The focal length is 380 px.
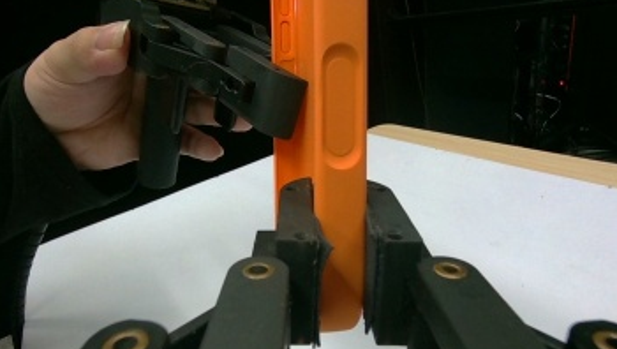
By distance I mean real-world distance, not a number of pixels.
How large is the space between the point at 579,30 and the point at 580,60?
125 mm

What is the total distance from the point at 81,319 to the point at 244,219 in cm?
18.4

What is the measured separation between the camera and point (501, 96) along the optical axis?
1.593 metres

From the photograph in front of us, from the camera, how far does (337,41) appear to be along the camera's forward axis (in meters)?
0.082

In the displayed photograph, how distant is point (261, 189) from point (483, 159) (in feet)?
0.960

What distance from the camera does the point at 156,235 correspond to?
440 millimetres

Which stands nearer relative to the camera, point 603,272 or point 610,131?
point 603,272

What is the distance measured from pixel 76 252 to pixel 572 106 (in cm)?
201.9

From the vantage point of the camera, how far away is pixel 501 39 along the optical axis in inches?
59.78

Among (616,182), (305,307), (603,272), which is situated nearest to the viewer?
(305,307)

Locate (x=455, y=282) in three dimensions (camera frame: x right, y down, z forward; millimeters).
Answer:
(26, 19, 68)

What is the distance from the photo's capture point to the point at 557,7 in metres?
0.983

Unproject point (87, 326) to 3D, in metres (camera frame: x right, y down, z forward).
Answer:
(-0.186, 0.128, 0.312)

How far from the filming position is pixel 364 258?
88 mm

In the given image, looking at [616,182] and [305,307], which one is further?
[616,182]

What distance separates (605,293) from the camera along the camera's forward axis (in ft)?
0.821

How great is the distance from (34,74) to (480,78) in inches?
66.06

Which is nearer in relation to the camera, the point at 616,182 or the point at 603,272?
the point at 603,272

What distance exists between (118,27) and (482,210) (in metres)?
0.330

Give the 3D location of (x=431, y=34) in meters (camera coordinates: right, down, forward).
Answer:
(0.513, -0.587, 1.632)

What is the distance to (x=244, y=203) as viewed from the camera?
47.6 cm

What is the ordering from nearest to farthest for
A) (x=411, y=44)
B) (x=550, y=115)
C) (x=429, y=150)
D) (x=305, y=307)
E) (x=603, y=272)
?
(x=305, y=307)
(x=603, y=272)
(x=429, y=150)
(x=411, y=44)
(x=550, y=115)

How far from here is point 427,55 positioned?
167.9 cm
